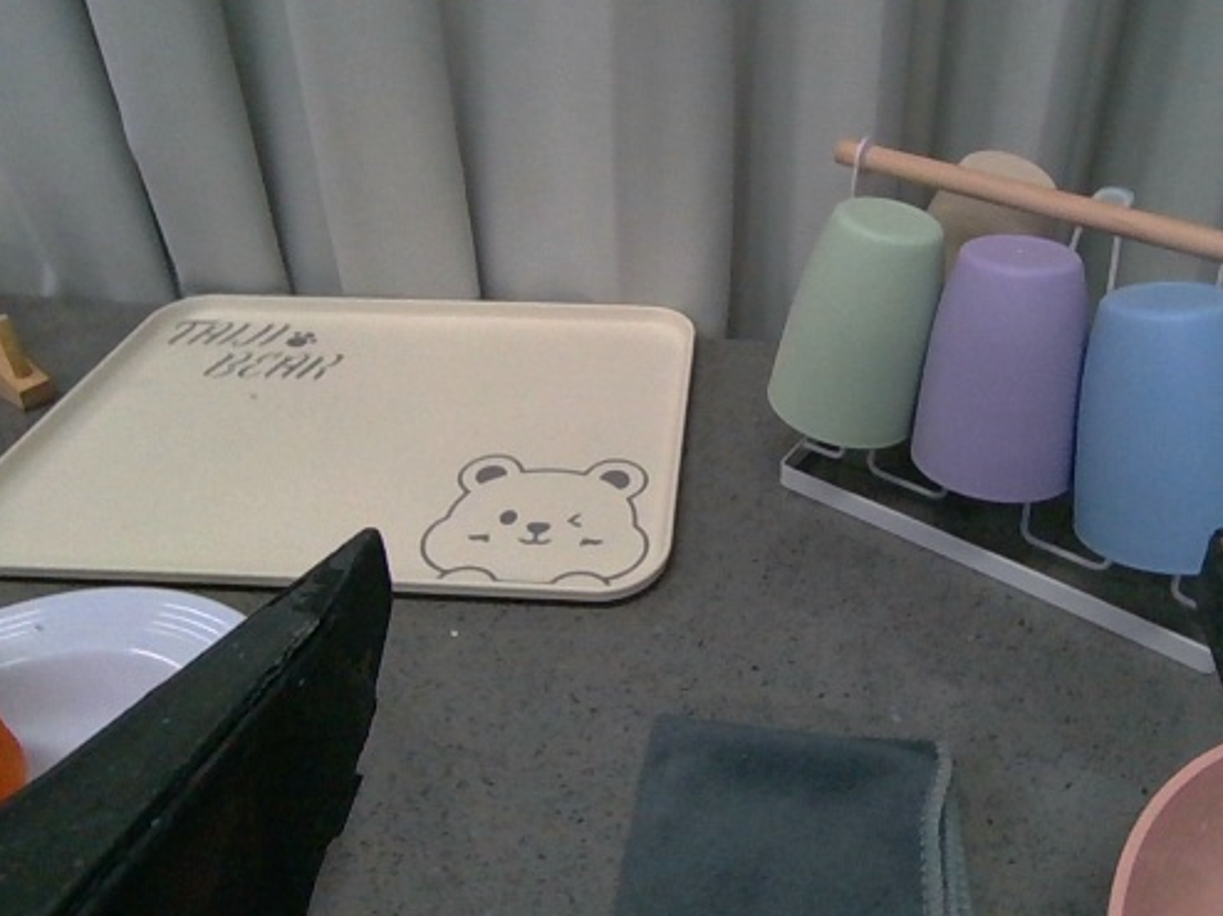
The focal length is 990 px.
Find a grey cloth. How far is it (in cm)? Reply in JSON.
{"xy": [756, 818], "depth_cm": 36.6}
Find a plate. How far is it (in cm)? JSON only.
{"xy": [63, 662], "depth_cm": 41.7}
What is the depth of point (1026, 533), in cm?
48.9
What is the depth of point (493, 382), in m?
0.631
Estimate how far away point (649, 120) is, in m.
0.621
